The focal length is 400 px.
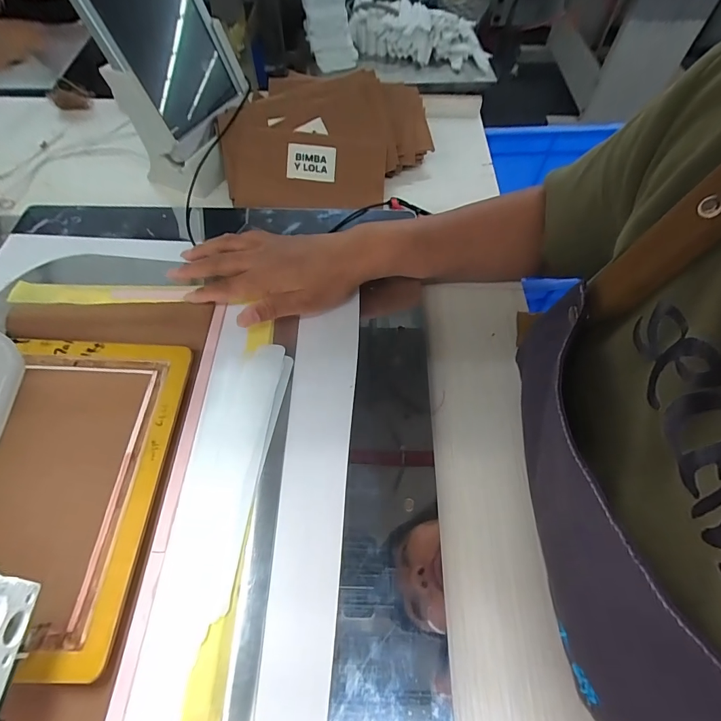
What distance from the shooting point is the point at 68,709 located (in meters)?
0.239

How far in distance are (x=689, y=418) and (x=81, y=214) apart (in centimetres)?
58.3

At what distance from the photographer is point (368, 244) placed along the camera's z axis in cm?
37.1

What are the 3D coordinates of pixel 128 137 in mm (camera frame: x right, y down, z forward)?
(-336, -323, 582)

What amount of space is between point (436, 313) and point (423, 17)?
61.29 inches

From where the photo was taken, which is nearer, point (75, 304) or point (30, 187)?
point (75, 304)

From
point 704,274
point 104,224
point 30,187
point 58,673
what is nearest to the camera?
point 704,274

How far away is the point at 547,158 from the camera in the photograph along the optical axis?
2.325ft

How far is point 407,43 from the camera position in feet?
4.771

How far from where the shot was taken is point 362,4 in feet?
4.915

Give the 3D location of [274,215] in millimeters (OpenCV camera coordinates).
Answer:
(-98, -166, 460)

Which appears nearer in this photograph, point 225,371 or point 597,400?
point 597,400

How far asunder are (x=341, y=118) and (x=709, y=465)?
493 millimetres

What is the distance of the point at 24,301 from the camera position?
0.391 meters

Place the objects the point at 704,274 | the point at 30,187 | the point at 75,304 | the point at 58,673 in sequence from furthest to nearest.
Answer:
the point at 30,187 > the point at 75,304 > the point at 58,673 > the point at 704,274

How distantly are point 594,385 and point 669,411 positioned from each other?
38 millimetres

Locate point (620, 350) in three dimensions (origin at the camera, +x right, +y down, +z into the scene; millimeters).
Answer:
(146, -6, 226)

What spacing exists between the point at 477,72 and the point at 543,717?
1830 millimetres

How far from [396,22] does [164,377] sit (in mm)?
1690

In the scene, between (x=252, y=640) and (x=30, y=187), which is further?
(x=30, y=187)

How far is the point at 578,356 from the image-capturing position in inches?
9.41

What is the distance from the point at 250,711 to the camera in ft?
0.784

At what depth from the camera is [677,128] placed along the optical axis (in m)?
0.237
